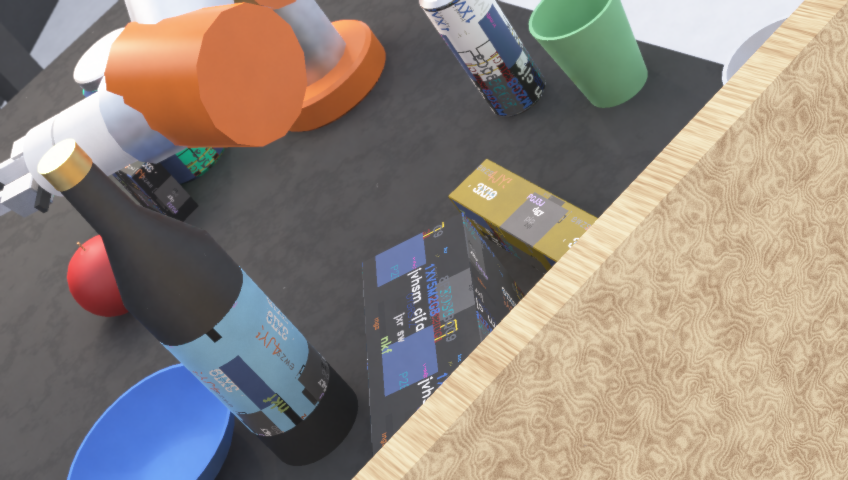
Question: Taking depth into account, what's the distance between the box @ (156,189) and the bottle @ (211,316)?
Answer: About 44 cm

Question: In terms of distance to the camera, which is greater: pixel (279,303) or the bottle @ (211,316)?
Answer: Pixel (279,303)

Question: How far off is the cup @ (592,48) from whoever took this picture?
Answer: About 107 cm

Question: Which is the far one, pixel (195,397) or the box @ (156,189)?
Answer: The box @ (156,189)

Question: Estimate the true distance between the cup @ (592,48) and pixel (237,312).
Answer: About 35 cm

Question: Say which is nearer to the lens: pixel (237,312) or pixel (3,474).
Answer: Pixel (237,312)

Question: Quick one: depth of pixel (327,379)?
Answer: About 101 cm

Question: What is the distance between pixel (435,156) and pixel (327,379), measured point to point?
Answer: About 28 cm

